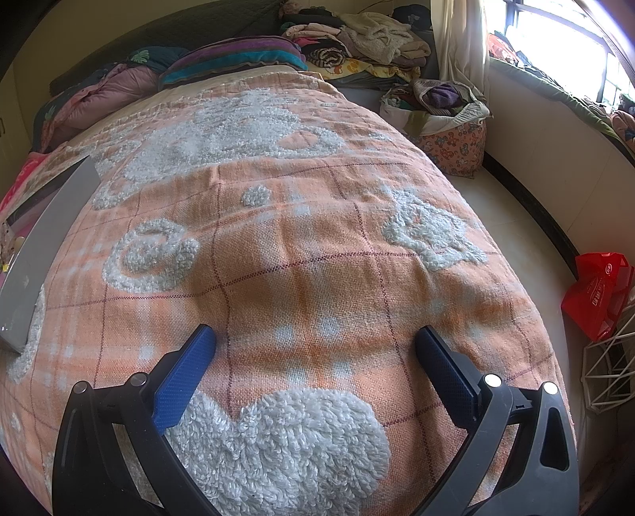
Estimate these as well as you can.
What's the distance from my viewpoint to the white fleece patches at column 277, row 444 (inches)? around 2.5 inches
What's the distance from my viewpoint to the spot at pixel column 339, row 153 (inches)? around 6.7 inches
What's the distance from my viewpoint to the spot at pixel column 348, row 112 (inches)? around 9.6 inches
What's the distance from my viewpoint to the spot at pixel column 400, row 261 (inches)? around 4.1 inches
